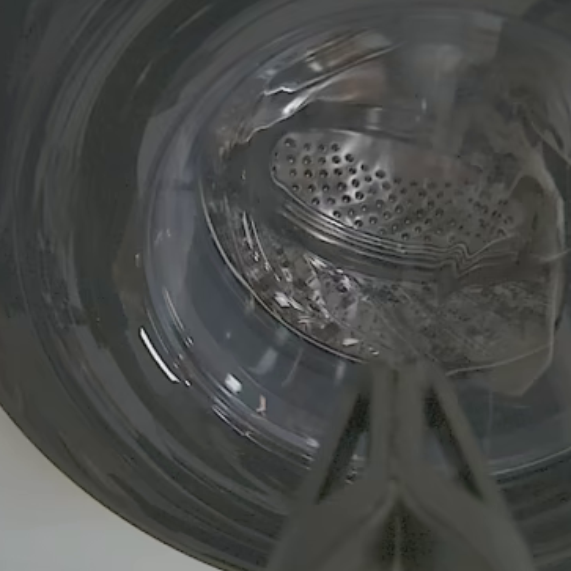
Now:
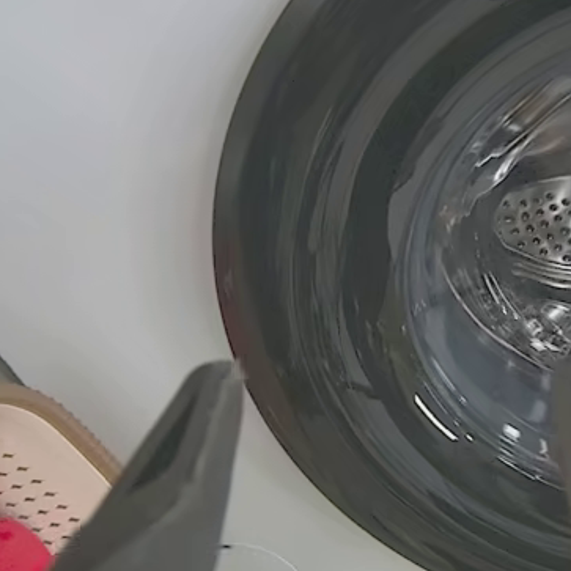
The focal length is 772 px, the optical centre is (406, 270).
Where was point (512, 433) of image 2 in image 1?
[233, 384]
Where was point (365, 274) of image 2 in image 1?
[104, 180]
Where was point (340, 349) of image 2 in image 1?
[55, 256]
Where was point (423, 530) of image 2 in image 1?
[106, 466]
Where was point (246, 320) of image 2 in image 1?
out of view
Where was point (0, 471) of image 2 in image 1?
out of view
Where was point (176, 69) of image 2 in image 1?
out of view
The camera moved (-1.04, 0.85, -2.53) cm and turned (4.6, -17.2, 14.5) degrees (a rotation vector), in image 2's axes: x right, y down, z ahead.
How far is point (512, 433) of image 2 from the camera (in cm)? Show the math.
Same point in image 1: (233, 384)
Lens distortion: small
Corrected for the turn = (233, 384) rotated by (-4.6, 17.2, -14.5) degrees = (506, 456)
Parallax in y = 456 − 433 = 23 px
Pixels from centre = 456 − 270 = 186 px
Depth = (focal length × move down − pixels from centre × move ahead) / parallax = (772 × 0.85 − 186 × (-2.53)) / 23 = (656.2 − (-470.58)) / 23 = 1126.78 / 23 = 49.0 cm
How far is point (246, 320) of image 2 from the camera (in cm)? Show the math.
Same point in image 1: out of view, so can't triangulate
Estimated depth ≈ 44.1 cm
